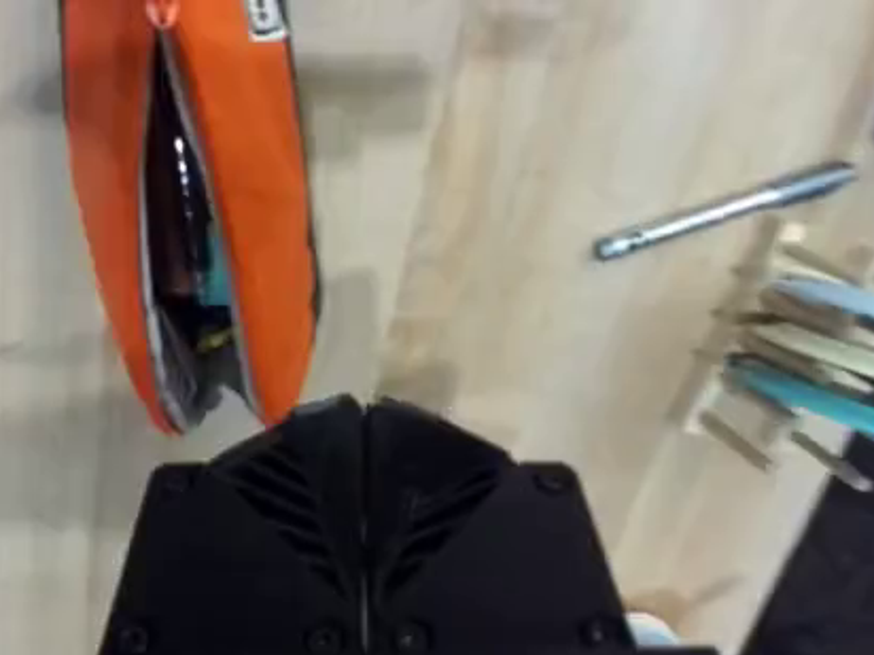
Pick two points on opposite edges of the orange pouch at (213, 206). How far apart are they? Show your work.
Physical size: about 8.2 cm
Edges: (84, 222), (305, 195)
Size in the image = sqrt((305 - 84)^2 + (222 - 195)^2) = 223 px
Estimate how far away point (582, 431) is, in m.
0.45
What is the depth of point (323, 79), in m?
0.34
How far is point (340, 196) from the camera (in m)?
0.36
